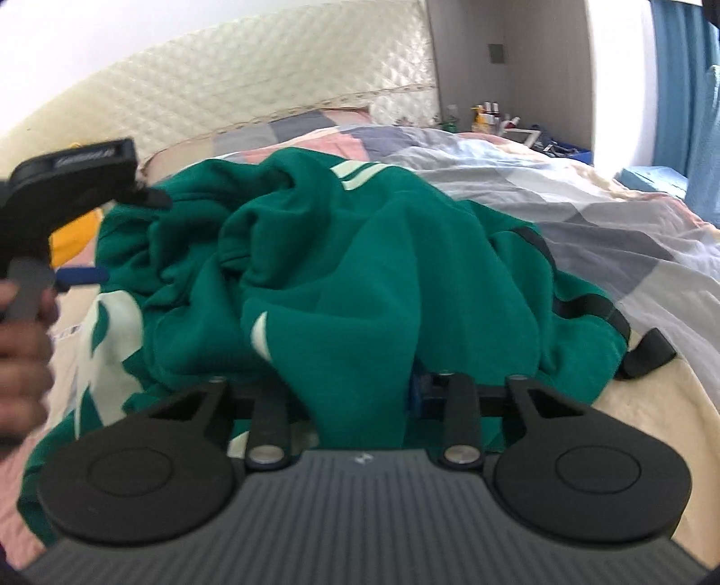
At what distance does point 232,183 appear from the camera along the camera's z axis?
0.996ft

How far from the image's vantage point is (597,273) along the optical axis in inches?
12.05

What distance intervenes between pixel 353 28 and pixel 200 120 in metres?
0.564

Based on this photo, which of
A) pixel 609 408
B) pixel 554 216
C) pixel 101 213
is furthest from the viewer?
pixel 101 213

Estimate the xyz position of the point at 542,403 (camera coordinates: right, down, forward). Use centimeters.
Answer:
(4.7, 3.3, 7.5)

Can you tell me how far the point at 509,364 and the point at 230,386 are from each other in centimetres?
12.5

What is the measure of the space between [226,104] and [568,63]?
1175 millimetres

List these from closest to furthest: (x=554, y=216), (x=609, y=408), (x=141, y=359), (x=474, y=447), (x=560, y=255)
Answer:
(x=474, y=447) → (x=609, y=408) → (x=141, y=359) → (x=560, y=255) → (x=554, y=216)

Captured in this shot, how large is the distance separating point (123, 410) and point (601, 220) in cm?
57.9

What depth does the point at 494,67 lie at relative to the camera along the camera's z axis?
1.098 m

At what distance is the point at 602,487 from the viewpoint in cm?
3.8

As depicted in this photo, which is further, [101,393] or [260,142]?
[260,142]

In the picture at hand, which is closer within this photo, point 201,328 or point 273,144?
point 201,328

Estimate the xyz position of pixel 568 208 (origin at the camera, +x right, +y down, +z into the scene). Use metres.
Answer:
(0.294, -0.104, 0.414)

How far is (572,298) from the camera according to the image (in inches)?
9.44

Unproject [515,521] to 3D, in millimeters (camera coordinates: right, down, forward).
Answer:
(23, 38, 38)

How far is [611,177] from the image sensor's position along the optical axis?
1019 millimetres

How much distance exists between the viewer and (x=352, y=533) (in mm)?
38

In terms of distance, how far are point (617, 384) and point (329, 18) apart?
114.7 cm

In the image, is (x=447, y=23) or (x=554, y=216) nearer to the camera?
(x=554, y=216)

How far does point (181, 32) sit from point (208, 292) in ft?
3.409

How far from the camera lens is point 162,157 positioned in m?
0.775

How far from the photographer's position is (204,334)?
0.631 feet
